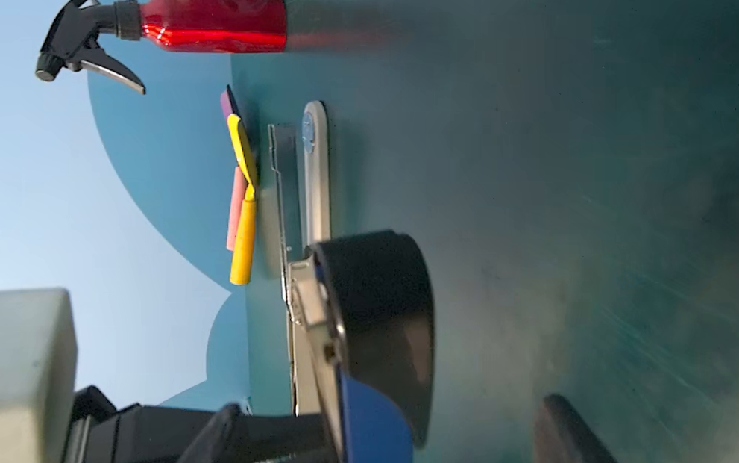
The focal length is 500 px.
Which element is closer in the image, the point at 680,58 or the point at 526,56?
the point at 680,58

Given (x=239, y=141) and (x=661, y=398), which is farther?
(x=239, y=141)

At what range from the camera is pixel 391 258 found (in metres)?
0.133

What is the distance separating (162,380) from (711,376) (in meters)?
0.826

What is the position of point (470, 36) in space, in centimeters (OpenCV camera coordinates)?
(3.9, -7.0, 18.2)

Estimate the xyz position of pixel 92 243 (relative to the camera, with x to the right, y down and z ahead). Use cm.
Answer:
(-40.4, 0.9, 75.8)

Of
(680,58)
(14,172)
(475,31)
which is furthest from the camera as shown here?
(14,172)

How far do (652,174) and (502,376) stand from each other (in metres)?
0.098

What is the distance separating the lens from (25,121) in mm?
703

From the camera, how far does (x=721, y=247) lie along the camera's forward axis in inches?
4.35

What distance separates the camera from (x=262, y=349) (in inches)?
27.03

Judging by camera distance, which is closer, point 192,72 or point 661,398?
point 661,398

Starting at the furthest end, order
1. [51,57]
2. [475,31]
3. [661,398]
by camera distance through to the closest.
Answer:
[51,57], [475,31], [661,398]

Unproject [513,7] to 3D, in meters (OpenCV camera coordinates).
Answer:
(0.048, -0.070, 0.158)

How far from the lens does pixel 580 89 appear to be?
13.8 cm

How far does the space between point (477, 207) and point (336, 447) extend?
0.091 m

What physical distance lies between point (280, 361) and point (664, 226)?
0.514 metres

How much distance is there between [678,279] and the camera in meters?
0.122

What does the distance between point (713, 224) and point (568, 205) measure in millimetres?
43

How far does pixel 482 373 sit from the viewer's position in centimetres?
20.8

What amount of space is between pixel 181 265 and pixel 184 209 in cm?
8.1

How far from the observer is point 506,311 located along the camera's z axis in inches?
7.37

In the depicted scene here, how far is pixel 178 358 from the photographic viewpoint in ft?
2.718
